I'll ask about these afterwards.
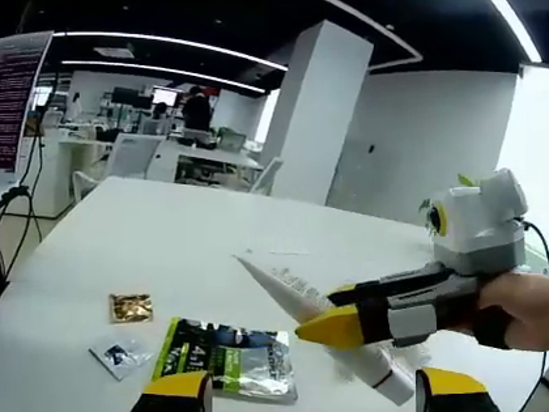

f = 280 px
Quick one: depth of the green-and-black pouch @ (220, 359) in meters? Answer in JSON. {"result_m": 0.28}
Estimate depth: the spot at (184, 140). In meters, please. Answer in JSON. {"result_m": 3.22}
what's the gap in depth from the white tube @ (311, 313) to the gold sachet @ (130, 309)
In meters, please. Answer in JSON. {"result_m": 0.13}
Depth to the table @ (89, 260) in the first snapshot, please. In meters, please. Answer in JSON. {"result_m": 0.41}
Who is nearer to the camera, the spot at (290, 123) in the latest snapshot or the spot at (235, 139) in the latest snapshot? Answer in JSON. {"result": "spot at (290, 123) in the latest snapshot"}
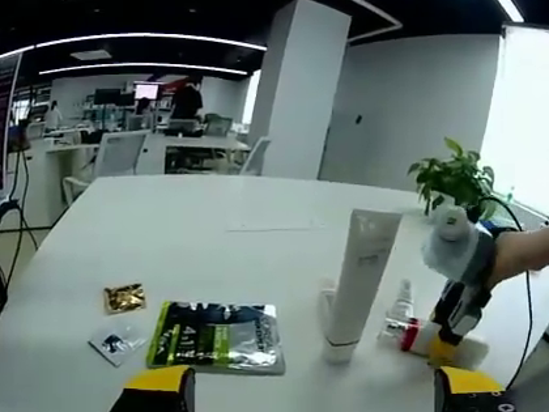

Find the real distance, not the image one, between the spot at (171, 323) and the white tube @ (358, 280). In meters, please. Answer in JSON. {"result_m": 0.24}
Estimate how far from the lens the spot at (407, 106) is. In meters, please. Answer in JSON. {"result_m": 2.92}
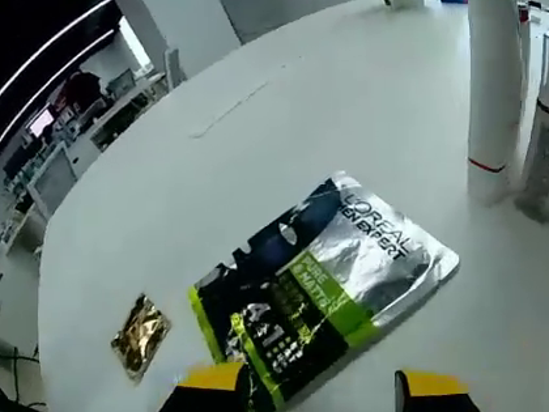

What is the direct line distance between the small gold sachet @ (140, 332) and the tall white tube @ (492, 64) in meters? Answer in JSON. {"result_m": 0.31}
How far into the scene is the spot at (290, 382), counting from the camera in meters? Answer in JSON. {"result_m": 0.13}
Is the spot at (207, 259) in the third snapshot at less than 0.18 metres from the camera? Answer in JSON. {"result": false}
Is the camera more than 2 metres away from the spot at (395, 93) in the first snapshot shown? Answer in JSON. {"result": true}
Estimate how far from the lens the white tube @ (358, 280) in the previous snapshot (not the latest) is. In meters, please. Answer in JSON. {"result_m": 0.25}
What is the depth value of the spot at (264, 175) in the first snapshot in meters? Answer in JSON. {"result_m": 2.08}
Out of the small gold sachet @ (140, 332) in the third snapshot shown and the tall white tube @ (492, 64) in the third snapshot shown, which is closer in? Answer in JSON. {"result": "tall white tube"}
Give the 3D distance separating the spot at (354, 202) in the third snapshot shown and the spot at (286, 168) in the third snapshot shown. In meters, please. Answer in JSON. {"result_m": 0.09}
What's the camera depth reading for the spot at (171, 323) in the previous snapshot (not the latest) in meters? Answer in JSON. {"result_m": 0.32}
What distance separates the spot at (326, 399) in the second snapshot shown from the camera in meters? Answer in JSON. {"result_m": 0.23}
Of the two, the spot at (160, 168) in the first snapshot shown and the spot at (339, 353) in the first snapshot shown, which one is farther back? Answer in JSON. {"result": "spot at (160, 168) in the first snapshot shown"}
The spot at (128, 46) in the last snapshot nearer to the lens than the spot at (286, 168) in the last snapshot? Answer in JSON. {"result": false}
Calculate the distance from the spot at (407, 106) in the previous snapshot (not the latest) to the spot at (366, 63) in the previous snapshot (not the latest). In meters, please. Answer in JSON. {"result_m": 1.16}
